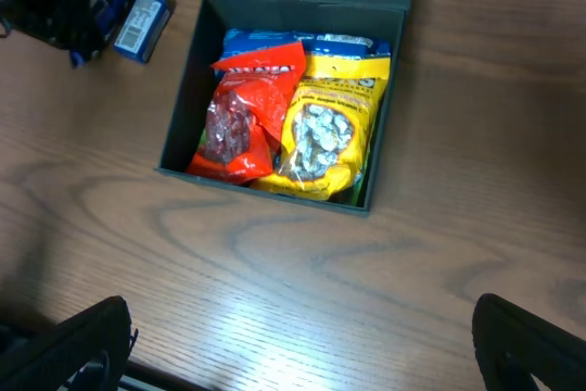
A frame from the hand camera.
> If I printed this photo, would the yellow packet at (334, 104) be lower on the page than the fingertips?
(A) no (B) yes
(A)
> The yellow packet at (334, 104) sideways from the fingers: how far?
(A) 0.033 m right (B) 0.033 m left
(A)
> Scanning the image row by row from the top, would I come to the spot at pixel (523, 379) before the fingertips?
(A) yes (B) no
(B)
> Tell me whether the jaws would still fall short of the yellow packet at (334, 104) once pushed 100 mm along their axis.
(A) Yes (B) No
(A)
